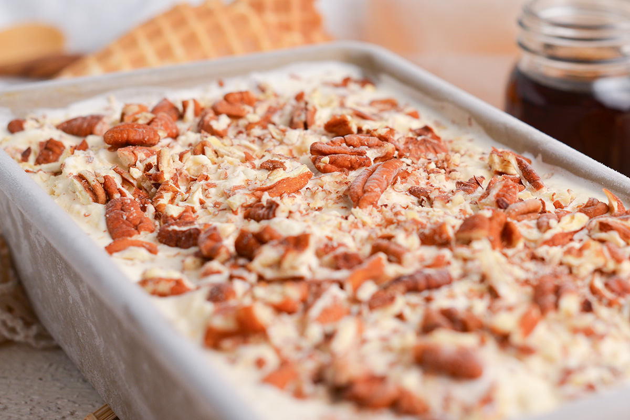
Measured end to end, the chopped pecan located at (448, 361) is approximately 2.1 cm.
Straight-line distance, the chopped pecan located at (448, 361) to the pecan half located at (420, 281): 4.4 cm.
The depth of the chopped pecan located at (448, 361) is 30.8 cm.
The pecan half located at (420, 281) has a depth from the camera of 34.6 cm.
